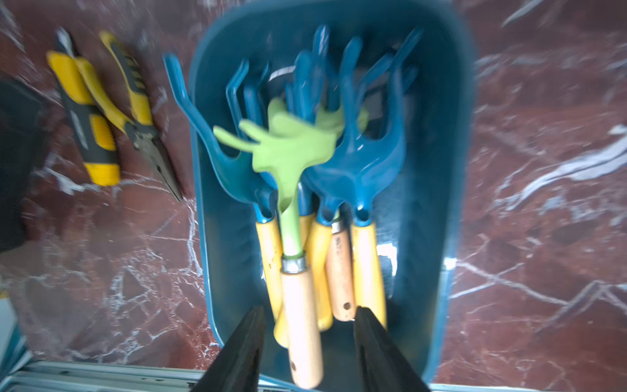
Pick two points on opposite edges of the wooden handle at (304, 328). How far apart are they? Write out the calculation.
Physical span ≈ 2.0 cm
Endpoints: (287, 331), (317, 327)
Span in pixels = sqrt((317 - 287)^2 + (331 - 327)^2) = 30 px
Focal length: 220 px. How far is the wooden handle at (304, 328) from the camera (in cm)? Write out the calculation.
Distance = focal length * physical span / span in pixels = 220 * 2.0 / 30 = 14.7 cm
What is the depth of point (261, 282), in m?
0.231
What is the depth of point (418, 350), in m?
0.150
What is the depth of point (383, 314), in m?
0.174
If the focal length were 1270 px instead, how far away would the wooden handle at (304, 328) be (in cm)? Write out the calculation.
Distance = focal length * physical span / span in pixels = 1270 * 2.0 / 30 = 84.7 cm
